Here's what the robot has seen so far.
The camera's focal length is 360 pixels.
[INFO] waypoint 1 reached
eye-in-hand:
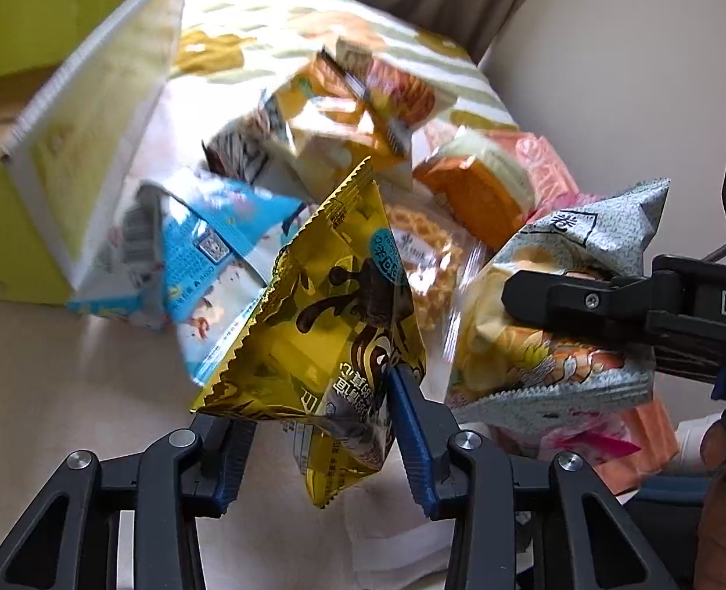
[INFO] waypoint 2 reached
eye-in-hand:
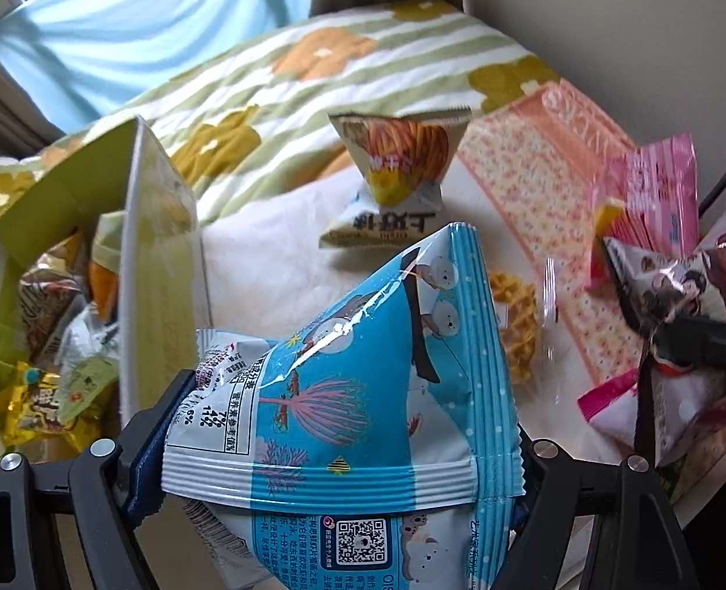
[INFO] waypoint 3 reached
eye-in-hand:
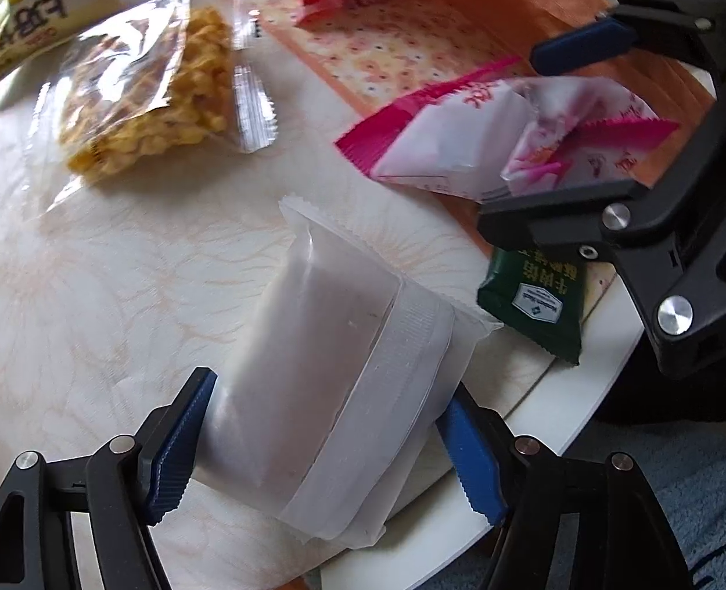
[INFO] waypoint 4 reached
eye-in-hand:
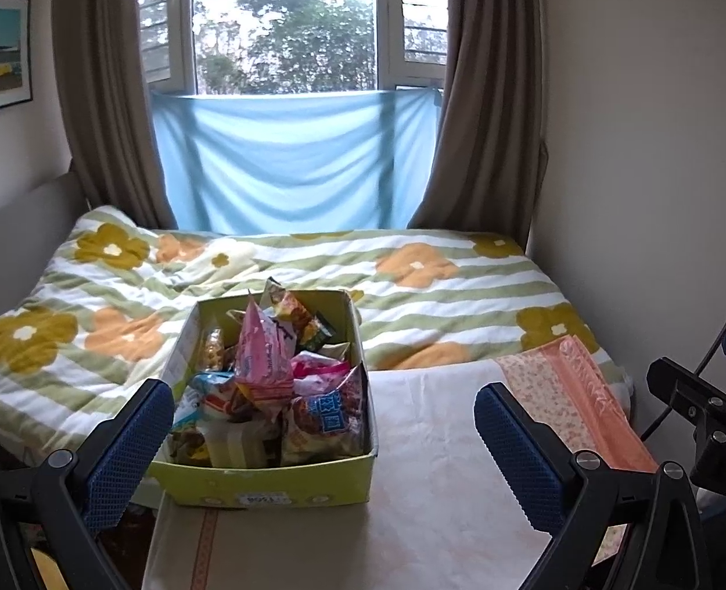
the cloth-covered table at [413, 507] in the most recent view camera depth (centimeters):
38.5
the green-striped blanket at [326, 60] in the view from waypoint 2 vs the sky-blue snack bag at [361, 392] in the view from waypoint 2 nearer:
sky-blue snack bag
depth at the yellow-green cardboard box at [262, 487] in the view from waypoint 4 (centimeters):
31.5
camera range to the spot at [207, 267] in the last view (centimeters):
116.7
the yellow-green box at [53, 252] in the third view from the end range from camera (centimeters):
25.5
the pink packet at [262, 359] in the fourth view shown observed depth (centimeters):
35.3
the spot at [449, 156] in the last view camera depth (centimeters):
137.2
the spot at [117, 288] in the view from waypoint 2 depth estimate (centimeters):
23.4
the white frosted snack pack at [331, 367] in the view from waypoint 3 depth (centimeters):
9.2
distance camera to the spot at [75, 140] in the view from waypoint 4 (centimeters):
108.4
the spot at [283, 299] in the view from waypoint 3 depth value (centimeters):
9.2
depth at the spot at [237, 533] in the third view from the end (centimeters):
6.3
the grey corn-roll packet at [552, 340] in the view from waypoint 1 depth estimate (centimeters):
9.8
